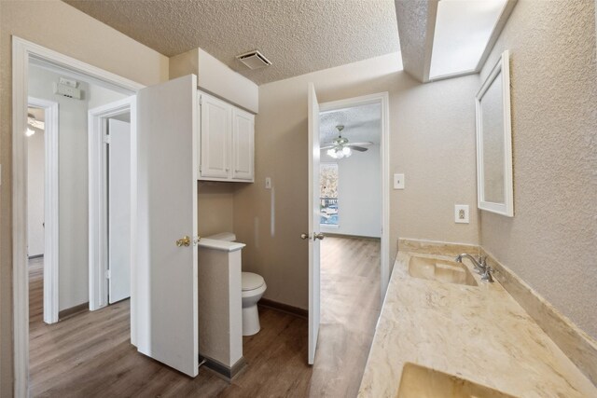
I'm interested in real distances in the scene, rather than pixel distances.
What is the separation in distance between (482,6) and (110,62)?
2.30m

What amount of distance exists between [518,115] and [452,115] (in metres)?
0.75

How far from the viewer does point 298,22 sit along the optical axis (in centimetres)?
164

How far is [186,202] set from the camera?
5.13 feet

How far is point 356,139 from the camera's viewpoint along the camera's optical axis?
5441 mm

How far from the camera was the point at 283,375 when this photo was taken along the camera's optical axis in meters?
1.63

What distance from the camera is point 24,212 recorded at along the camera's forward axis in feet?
4.36

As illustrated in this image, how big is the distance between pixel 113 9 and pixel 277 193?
5.94ft

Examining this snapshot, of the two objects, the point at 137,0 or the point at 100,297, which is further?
the point at 100,297

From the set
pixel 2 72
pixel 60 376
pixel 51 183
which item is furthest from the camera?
pixel 51 183

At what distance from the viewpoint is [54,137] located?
7.47 ft

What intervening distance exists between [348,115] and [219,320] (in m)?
3.16

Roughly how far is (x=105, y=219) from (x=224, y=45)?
2.16 meters

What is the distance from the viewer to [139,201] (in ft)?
6.03

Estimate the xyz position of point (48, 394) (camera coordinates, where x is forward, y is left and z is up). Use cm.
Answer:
(146, 154, -120)

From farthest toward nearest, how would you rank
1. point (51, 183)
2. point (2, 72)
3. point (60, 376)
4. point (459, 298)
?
point (51, 183) > point (60, 376) > point (2, 72) > point (459, 298)

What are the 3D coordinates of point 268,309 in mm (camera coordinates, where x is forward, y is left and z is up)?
(2543, 324, -1187)

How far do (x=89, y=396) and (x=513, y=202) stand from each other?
2582mm

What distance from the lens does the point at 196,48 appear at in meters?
1.96

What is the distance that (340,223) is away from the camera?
21.5 feet

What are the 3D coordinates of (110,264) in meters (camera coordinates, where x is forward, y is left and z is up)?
(2.58, 2.04, -0.71)

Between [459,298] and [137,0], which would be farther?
[137,0]
